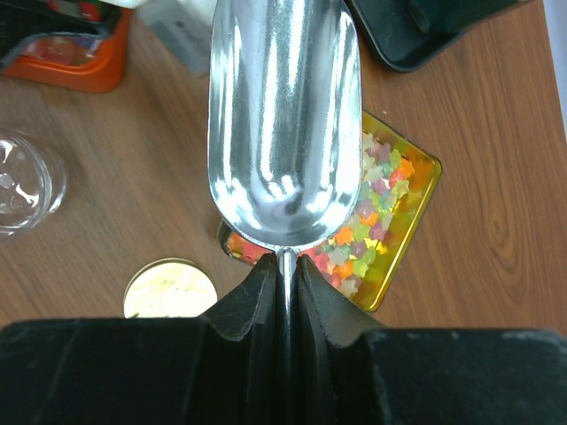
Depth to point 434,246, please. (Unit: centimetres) 42.7 cm.
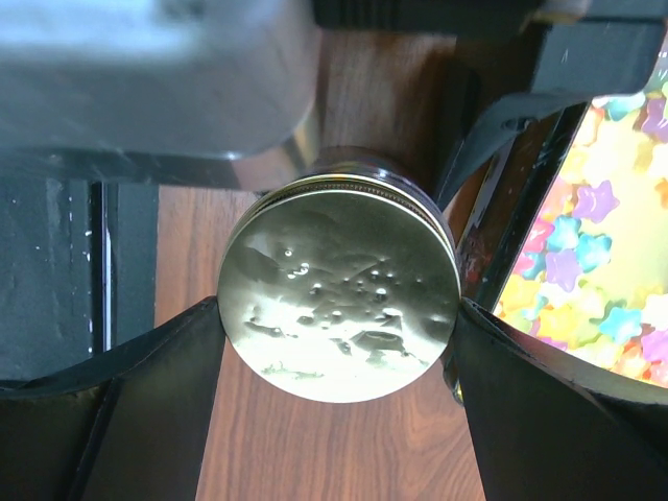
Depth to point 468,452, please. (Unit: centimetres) 26.7 cm.
